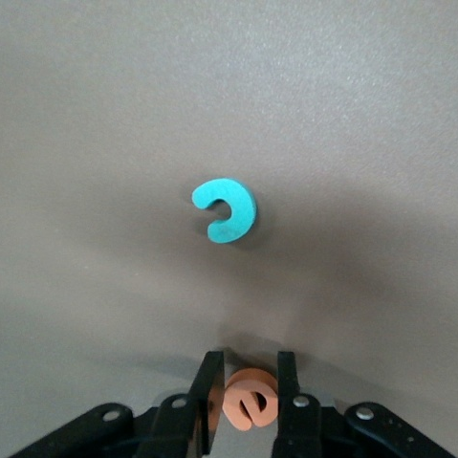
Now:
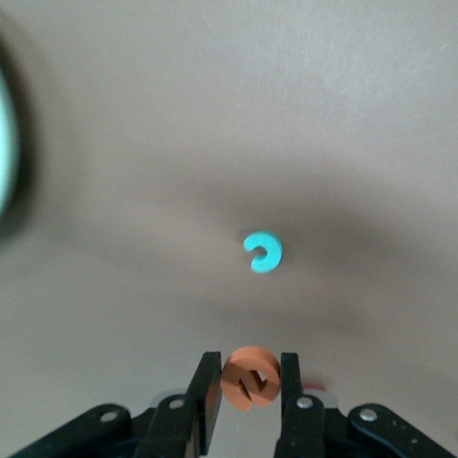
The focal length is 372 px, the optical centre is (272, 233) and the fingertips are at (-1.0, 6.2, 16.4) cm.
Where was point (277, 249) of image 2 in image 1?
[247, 204]
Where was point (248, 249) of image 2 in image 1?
[201, 205]
